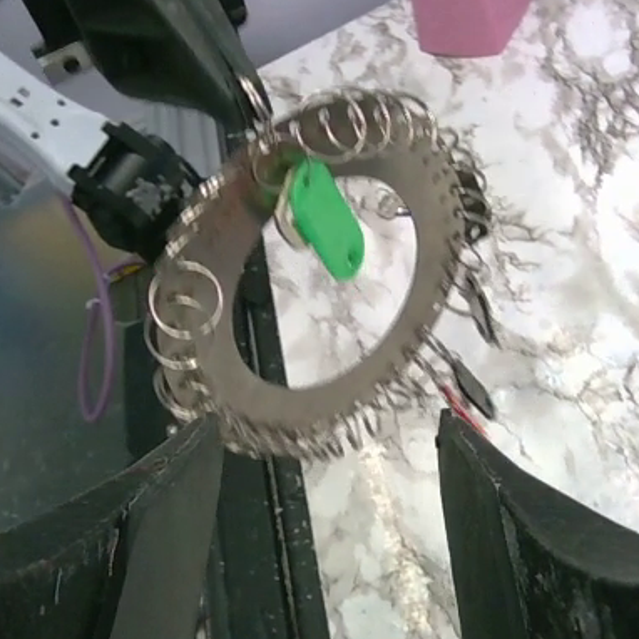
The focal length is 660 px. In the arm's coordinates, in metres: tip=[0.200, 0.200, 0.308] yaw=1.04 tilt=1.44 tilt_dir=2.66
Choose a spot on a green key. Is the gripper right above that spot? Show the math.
Green key: pixel (327, 224)
Going straight down, the gripper lands at: (524, 627)
Gap right in the picture ≈ -0.007 m
Gap up in the picture ≈ 0.078 m
Picture right, in the arm's axes = (cos(yaw), sin(yaw)) = (cos(1.04), sin(1.04)) = (0.506, 0.862)
Picture up, in the arm's axes = (-sin(yaw), cos(yaw)) = (-0.862, 0.506)
Move = gap right * picture right + gap up * picture up = -0.007 * (0.506, 0.862) + 0.078 * (-0.862, 0.506) = (-0.071, 0.033) m
Goal = tip + move = (0.200, 0.200) + (-0.071, 0.033) = (0.129, 0.233) m
Distance to move = sqrt((-0.071)^2 + 0.033^2) = 0.078 m
Lined up (within 0.02 m)? 0.078 >= 0.02, so no
